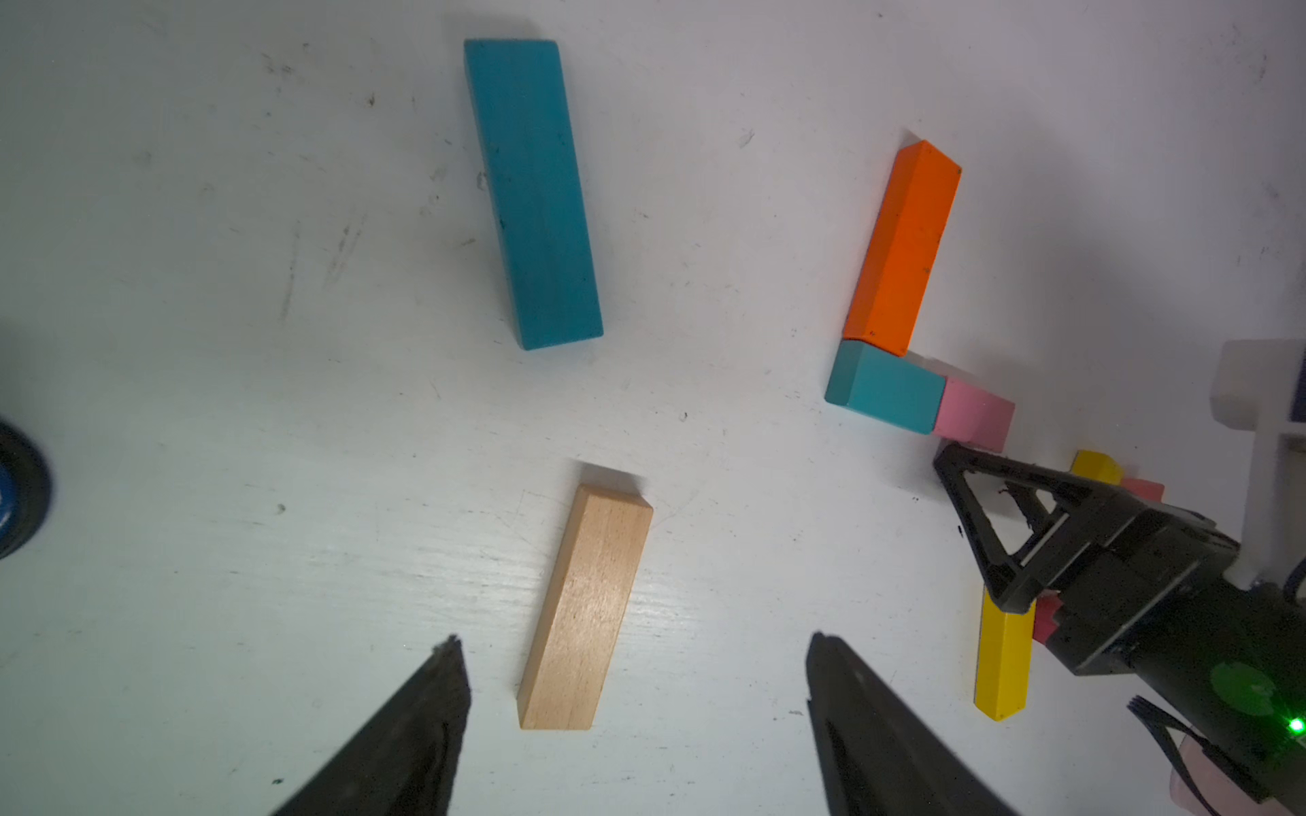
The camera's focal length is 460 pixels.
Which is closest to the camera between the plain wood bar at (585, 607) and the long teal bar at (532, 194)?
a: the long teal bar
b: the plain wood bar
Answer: a: the long teal bar
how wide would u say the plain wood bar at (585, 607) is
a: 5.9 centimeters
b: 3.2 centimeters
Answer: b: 3.2 centimeters
